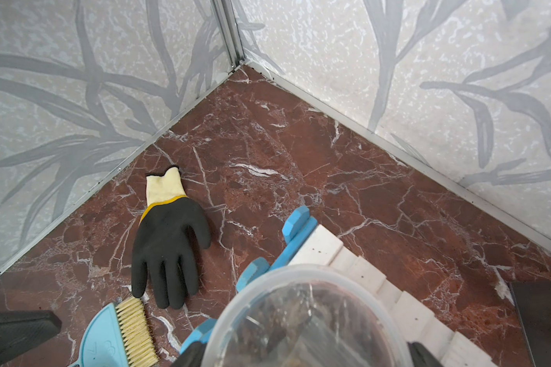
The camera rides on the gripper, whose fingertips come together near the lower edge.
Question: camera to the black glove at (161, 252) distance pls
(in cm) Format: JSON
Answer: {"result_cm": 42.6}

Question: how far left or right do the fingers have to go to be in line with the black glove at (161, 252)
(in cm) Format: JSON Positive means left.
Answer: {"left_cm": 23.6}

